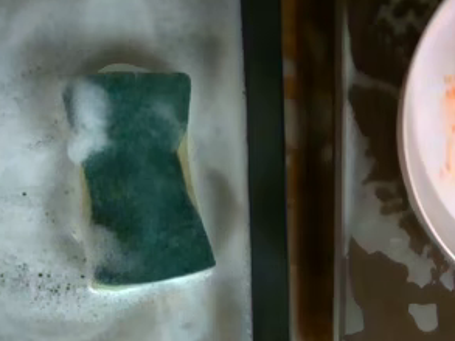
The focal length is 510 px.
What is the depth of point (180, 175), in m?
0.223
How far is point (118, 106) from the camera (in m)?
0.204
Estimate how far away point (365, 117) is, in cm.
26.4
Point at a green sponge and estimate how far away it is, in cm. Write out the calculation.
Position in the image: (126, 106)
Endpoints: (124, 71), (152, 281)
Apparent size = sqrt((152 - 124)**2 + (281 - 71)**2) = 212 px
Real size ~ 8.8 cm
Distance = focal length * real size / apparent size = 510 * 8.8 / 212 = 21.2 cm
